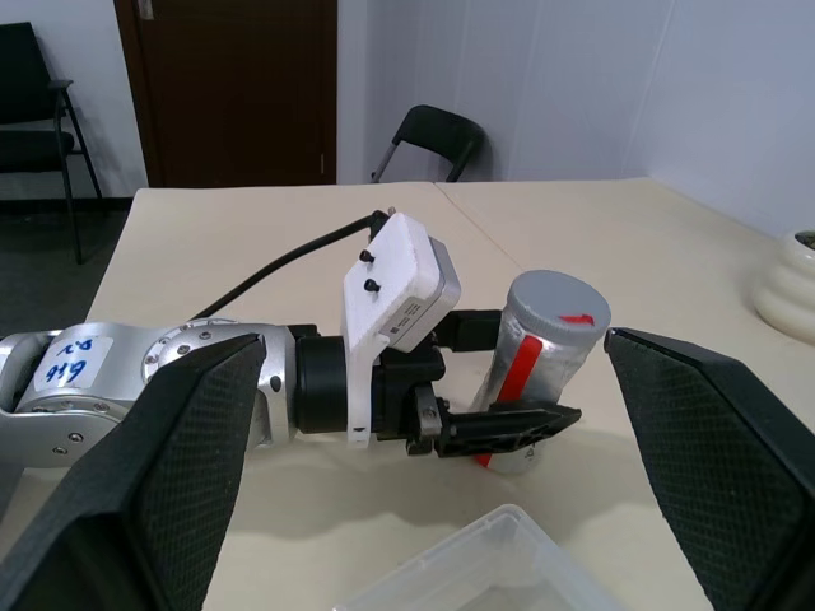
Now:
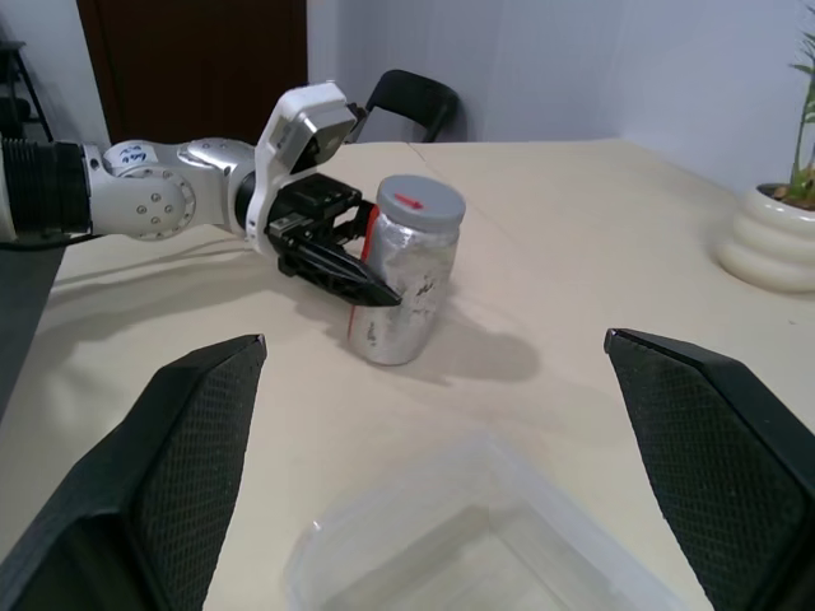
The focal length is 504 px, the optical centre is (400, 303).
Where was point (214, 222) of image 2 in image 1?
moved
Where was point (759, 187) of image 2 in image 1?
[797, 235]
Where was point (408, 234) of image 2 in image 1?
moved
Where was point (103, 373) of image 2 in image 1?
hidden
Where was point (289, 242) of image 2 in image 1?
moved
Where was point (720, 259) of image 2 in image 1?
[756, 308]
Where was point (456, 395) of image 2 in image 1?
hidden
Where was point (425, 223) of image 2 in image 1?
moved
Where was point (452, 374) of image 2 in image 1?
hidden
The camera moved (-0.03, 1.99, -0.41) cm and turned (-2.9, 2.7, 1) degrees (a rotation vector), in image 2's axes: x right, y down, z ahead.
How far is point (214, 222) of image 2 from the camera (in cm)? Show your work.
Same point in image 1: it moved, so can't triangulate
Estimated depth ~ 35.7 cm
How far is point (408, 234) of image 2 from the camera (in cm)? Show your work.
Same point in image 1: it moved, so can't triangulate
Estimated depth ~ 28.3 cm
